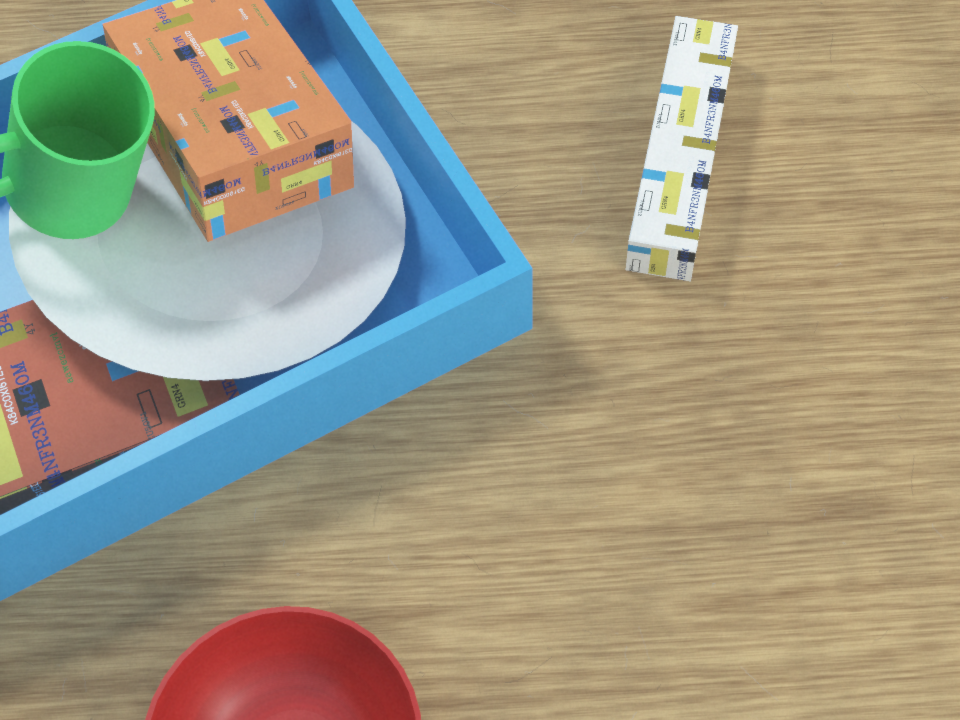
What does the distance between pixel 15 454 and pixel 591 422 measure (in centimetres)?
34.4

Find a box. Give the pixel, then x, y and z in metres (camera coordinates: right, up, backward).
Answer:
(681, 149), at (0.128, 0.134, -1.007)

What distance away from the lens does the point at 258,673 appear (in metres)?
0.882

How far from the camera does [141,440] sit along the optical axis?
93.6cm

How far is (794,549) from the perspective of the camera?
3.025 ft

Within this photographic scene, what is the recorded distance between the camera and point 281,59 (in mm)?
978

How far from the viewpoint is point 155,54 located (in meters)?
0.977

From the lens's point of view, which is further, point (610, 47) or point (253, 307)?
point (610, 47)

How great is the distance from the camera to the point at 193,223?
3.290ft

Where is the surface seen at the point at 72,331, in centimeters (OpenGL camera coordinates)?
(-24.0, 1.7, -93.1)

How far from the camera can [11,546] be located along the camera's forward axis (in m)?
0.876

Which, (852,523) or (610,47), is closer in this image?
(852,523)

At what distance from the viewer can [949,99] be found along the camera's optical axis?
106.4cm

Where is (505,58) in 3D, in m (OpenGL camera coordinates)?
(0.018, 0.208, -1.091)

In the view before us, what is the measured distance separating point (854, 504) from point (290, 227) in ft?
1.278

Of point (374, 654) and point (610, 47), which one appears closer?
point (374, 654)

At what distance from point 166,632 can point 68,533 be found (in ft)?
0.262

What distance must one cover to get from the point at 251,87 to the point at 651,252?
0.266 m
